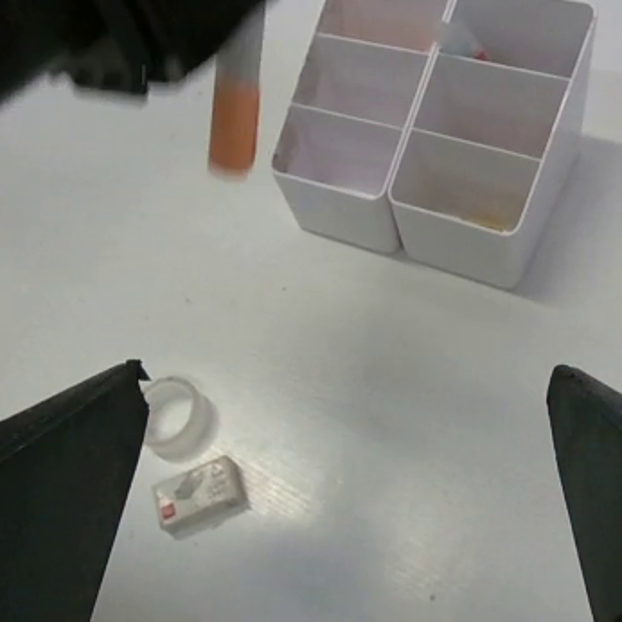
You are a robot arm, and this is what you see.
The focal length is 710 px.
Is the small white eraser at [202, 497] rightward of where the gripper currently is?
no
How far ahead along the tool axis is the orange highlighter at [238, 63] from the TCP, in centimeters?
20.0 centimeters
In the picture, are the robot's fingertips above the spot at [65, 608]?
yes
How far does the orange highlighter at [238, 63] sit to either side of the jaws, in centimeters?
left by 5.5 centimeters
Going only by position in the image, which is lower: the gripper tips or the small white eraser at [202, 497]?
the small white eraser at [202, 497]
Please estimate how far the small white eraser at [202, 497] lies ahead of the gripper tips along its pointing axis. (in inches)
4.3 inches
